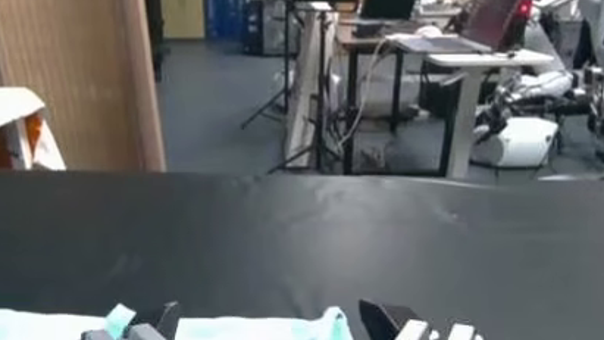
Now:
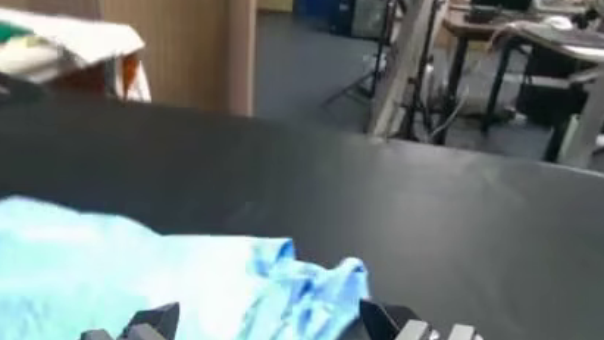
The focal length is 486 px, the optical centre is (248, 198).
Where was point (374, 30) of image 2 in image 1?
[280, 48]
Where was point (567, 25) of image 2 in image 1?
[437, 33]
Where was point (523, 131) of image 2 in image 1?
[428, 126]
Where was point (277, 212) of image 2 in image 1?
[144, 264]
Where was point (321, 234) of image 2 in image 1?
[180, 279]
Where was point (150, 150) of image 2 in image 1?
[34, 222]
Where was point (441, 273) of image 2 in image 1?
[277, 296]
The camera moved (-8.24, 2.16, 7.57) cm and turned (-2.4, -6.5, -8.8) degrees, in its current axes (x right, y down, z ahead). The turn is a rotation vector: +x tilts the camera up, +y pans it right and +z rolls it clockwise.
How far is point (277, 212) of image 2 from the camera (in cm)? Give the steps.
Match in image 1: (144, 264)
Lens distortion: small
Corrected for the turn = (144, 264) rotated by (2.4, 6.5, 8.8) degrees = (194, 230)
Parallax in x = 194 - 277 = -83 px
Pixels from centre = 194 - 248 = -54 px
Depth = (focal length * move right - pixels from centre * move ahead) / parallax = (486 * (-8.24) - (-54) * 7.57) / (-83) = (-4004.64 - (-408.78)) / (-83) = -3595.86 / (-83) = 43.3 cm
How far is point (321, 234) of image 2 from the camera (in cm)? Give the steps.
Match in image 1: (180, 279)
Lens distortion: small
Corrected for the turn = (180, 279) rotated by (2.4, 6.5, 8.8) degrees = (226, 251)
Parallax in x = 226 - 321 = -95 px
Pixels from centre = 226 - 248 = -22 px
Depth = (focal length * move right - pixels from centre * move ahead) / parallax = (486 * (-8.24) - (-22) * 7.57) / (-95) = (-4004.64 - (-166.54)) / (-95) = -3838.1 / (-95) = 40.4 cm
